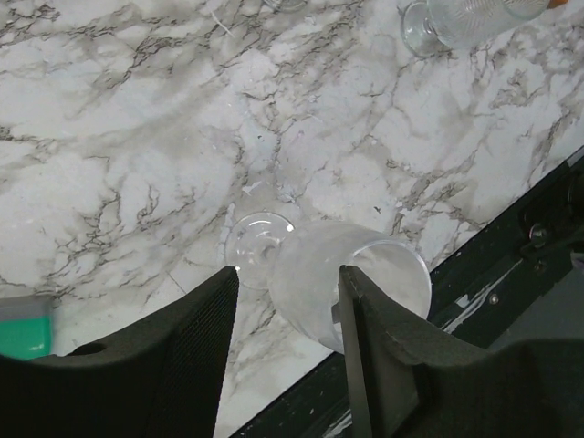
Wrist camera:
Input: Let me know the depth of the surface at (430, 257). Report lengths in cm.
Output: 41.4 cm.
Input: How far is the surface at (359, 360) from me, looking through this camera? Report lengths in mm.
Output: 102 mm.
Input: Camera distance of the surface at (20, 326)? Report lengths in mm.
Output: 264 mm.
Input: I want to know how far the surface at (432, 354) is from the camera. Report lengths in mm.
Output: 67 mm.
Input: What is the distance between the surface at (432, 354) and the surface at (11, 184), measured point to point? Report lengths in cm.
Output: 30.6 cm.
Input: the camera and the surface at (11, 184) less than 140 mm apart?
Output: No.
